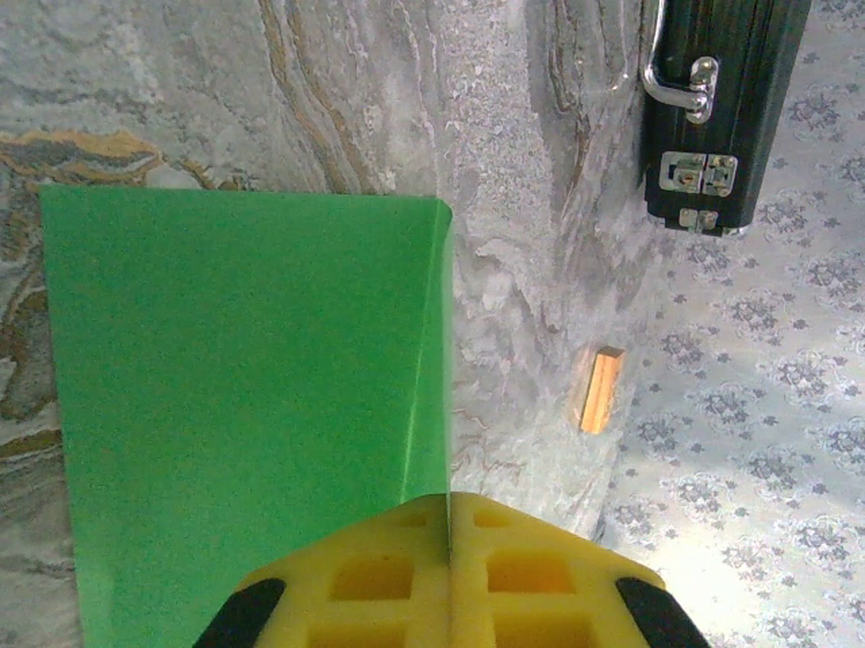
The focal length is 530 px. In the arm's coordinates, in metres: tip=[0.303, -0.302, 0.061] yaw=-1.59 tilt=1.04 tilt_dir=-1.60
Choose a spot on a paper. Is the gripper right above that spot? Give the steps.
Paper: at (243, 380)
Spot straight below the gripper: (277, 446)
Offset right in the image ≈ -0.004 m
Offset up in the image ≈ 0.018 m
Image right, in the arm's axes = (cos(yaw), sin(yaw)) = (cos(-1.59), sin(-1.59)) = (-0.019, -1.000)
Image up, in the arm's axes = (-sin(yaw), cos(yaw)) = (1.000, -0.019)
Move = offset right × image right + offset up × image up = -0.004 × (-0.019, -1.000) + 0.018 × (1.000, -0.019) = (0.018, 0.004) m
Target = tip + move = (0.303, -0.302) + (0.018, 0.004) = (0.321, -0.298) m
Length of the move = √(0.018² + 0.004²) = 0.018 m
Lined up (within 0.02 m)? 0.018 < 0.02, so yes
